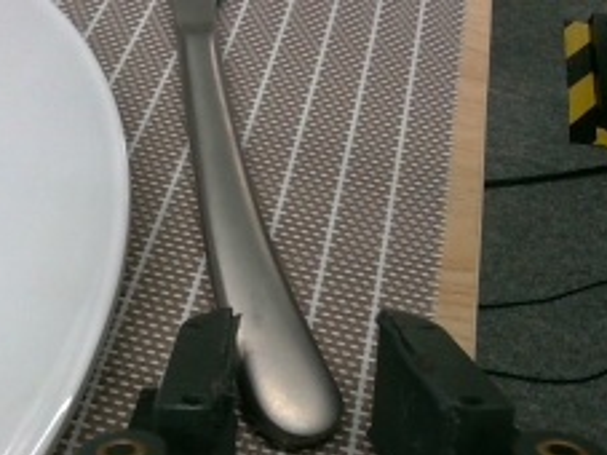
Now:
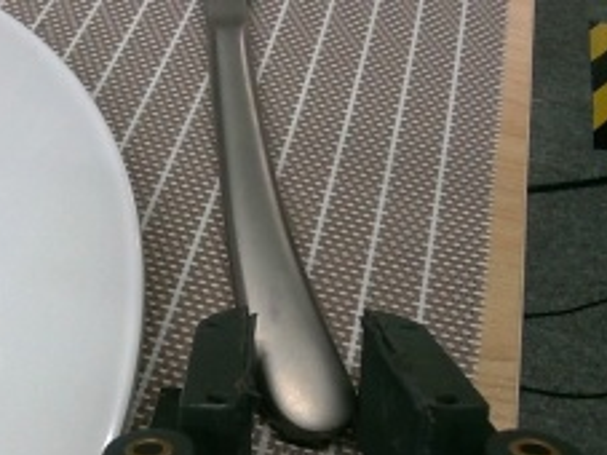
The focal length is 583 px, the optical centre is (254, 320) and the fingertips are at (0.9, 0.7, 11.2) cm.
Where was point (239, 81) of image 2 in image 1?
[211, 86]
